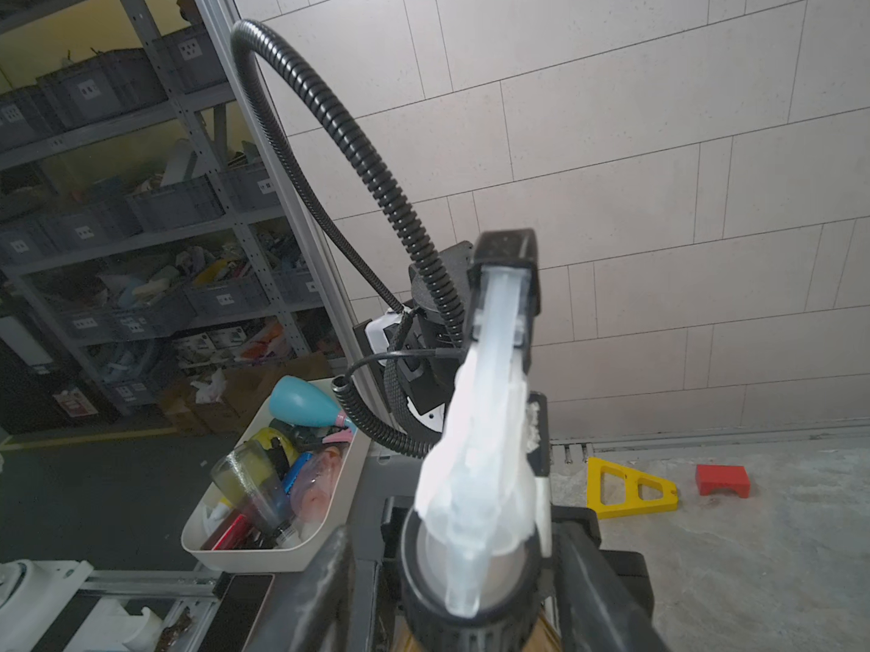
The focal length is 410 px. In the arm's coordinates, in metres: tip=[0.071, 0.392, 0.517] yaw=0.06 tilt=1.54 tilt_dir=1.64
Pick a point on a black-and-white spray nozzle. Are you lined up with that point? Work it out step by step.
Black-and-white spray nozzle: at (482, 427)
Where the gripper would land if it went straight down: (457, 543)
Gap right in the picture ≈ 0.012 m
Gap up in the picture ≈ -0.002 m
Picture right, in the arm's axes = (cos(yaw), sin(yaw)) = (cos(0.06), sin(0.06)) = (0.998, 0.060)
Picture up, in the arm's axes = (-sin(yaw), cos(yaw)) = (-0.060, 0.998)
Move = gap right · picture right + gap up · picture up = 0.012 · (0.998, 0.060) + (-0.002) · (-0.060, 0.998) = (0.012, -0.001) m
New position = tip + move = (0.071, 0.392) + (0.012, -0.001) = (0.083, 0.391) m
Length of the move = √(0.012² + (-0.001)²) = 0.012 m
Lined up (within 0.02 m)? 0.012 < 0.02, so yes
